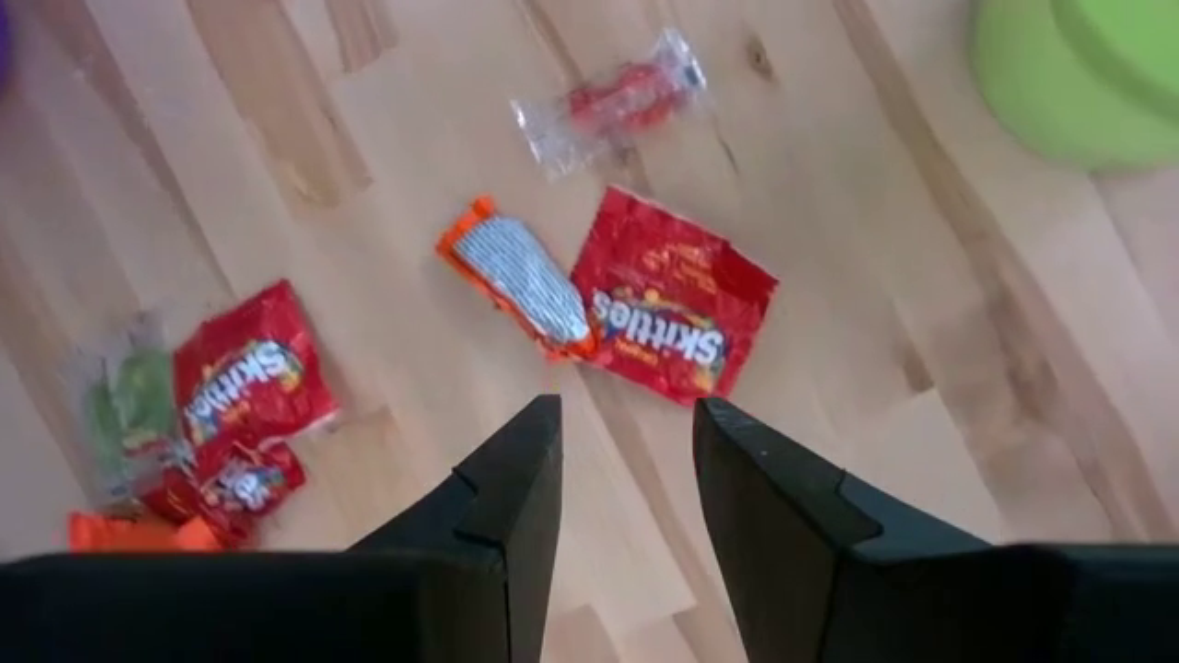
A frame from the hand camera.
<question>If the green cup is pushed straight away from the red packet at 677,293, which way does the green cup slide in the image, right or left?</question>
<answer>Right</answer>
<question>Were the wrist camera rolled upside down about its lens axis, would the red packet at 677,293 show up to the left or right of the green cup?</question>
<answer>Right</answer>
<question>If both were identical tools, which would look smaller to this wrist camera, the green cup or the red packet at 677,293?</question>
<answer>The red packet</answer>
